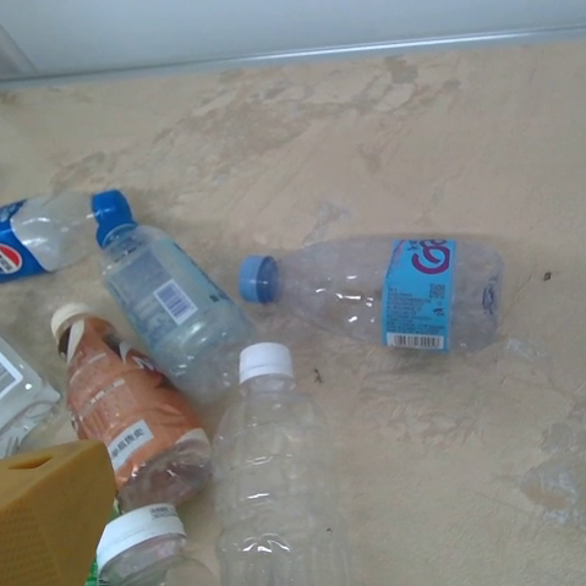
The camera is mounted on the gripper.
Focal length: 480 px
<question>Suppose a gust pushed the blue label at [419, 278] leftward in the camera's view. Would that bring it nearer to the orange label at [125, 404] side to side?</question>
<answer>yes</answer>
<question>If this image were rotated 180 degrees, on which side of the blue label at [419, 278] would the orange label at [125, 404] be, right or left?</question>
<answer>right</answer>
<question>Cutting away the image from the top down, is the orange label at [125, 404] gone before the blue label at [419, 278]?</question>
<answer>no</answer>
